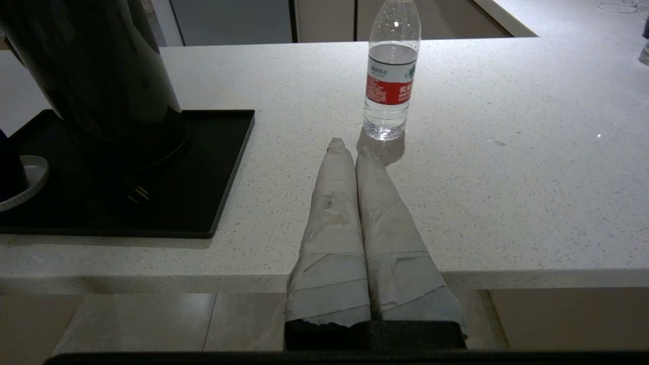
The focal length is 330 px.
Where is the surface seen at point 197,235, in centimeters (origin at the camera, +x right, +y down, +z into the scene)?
(-13.9, 5.4, 34.4)

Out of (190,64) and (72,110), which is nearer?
(72,110)

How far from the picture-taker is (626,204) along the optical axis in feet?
1.219

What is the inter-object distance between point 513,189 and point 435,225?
0.119m

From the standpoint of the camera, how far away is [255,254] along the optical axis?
1.098 ft

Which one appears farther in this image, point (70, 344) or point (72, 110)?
point (70, 344)

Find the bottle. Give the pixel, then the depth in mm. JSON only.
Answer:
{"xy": [391, 75], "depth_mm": 403}

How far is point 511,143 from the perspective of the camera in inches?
17.81

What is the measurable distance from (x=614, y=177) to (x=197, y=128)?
570mm

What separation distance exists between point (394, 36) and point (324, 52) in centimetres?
34.0

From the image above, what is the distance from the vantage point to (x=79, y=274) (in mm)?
324

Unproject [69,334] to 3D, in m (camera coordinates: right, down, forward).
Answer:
(-0.821, 0.475, 1.011)

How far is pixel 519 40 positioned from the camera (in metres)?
0.709

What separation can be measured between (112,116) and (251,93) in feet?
0.820

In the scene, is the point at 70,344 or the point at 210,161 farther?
the point at 70,344

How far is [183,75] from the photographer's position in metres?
0.624

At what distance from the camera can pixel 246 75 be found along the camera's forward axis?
0.619 meters

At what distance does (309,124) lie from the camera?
0.496 metres
